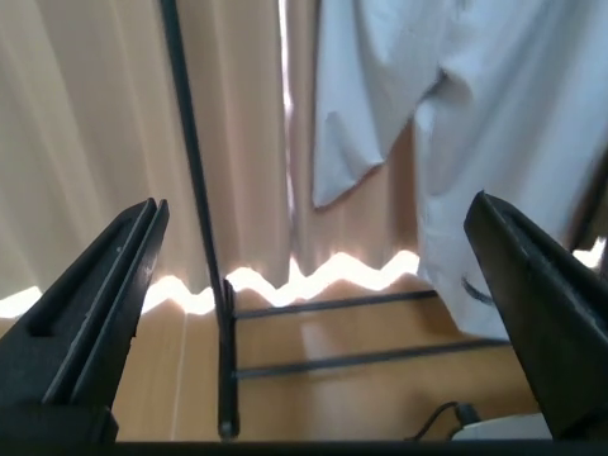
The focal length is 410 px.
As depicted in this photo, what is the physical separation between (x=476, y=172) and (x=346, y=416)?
0.50 meters

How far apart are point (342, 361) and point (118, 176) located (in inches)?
23.68

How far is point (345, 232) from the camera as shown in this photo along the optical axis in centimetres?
102.2

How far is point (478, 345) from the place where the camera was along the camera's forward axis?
0.90 m

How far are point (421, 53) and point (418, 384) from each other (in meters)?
0.61

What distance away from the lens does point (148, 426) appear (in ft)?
2.59

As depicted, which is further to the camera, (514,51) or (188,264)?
(188,264)

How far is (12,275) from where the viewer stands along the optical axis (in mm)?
961

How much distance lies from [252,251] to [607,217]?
73.4cm

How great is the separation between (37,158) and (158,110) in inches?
11.42

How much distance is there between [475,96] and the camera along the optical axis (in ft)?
1.79

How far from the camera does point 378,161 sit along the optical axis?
32.17 inches

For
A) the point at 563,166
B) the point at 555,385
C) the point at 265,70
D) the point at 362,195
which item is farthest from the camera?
the point at 362,195

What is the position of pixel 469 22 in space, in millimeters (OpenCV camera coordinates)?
(203, -254, 520)

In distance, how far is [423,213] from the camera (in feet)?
2.47

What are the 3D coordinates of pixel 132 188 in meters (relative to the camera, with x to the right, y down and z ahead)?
(-0.363, -0.085, 0.863)

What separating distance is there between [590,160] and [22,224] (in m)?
1.03

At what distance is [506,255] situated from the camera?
0.15 metres

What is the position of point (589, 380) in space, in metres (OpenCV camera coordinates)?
(0.072, 0.039, 0.107)

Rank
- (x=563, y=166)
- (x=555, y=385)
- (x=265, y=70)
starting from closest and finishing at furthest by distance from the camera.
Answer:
1. (x=555, y=385)
2. (x=563, y=166)
3. (x=265, y=70)

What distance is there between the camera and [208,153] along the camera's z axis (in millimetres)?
839

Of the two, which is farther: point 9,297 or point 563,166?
point 9,297

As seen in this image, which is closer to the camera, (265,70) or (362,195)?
(265,70)
